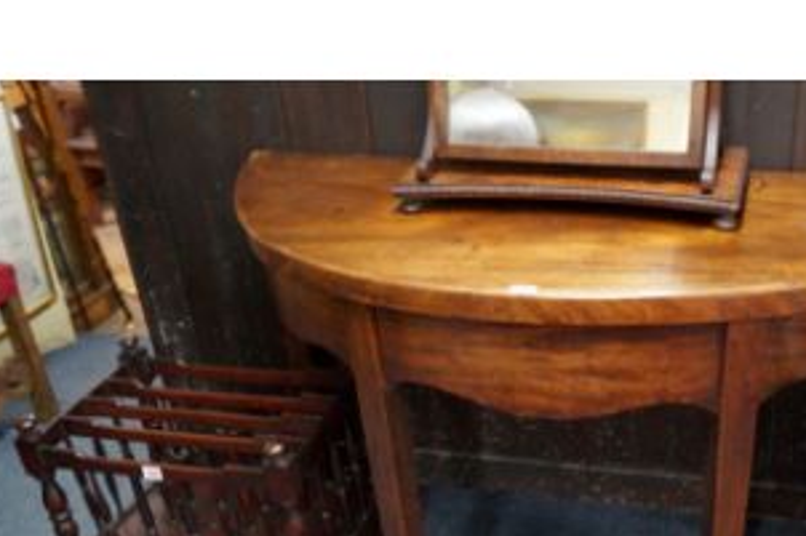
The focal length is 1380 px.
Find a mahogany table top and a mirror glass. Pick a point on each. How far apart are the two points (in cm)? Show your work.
Mahogany table top: at (604, 244), depth ≈ 203.4 cm
Mirror glass: at (572, 116), depth ≈ 223.5 cm
Difference in the image plane ≈ 24.0 cm
Depth difference = 223.5 − 203.4 = 20.1 cm
Distance = √(difference in the image plane² + depth difference²) = √(24.0² + 20.1²) = 31.3 cm
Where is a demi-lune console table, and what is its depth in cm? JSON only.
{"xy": [599, 324], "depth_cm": 189.7}
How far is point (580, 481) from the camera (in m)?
2.98
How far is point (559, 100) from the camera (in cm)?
224.4
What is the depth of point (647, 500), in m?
2.96
